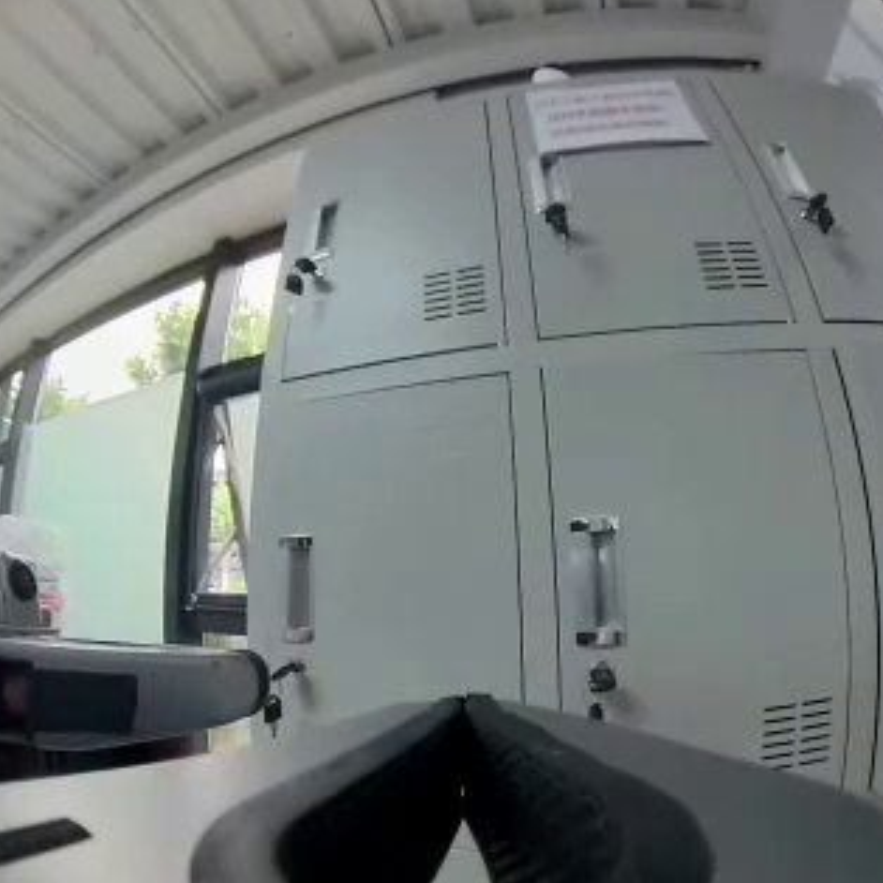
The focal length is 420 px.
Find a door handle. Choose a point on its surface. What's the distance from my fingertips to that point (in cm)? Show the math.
Where the fingertips would meet: at (445, 685), depth ≈ 10.7 cm
Door handle: at (600, 628), depth ≈ 33.4 cm
Forward = object depth - fingertip depth = 33.4 - 10.7 = 22.7 cm
Right of the fingertips ≈ 11.3 cm
Down from the fingertips ≈ 6.5 cm
Total distance = √(forward² + right² + down²) = √(22.7² + 11.3² + 6.5²) = 26.2 cm
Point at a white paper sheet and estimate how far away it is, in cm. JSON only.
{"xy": [620, 113], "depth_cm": 43.2}
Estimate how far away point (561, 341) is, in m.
0.391
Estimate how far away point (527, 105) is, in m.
0.466
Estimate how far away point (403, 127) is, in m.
0.506
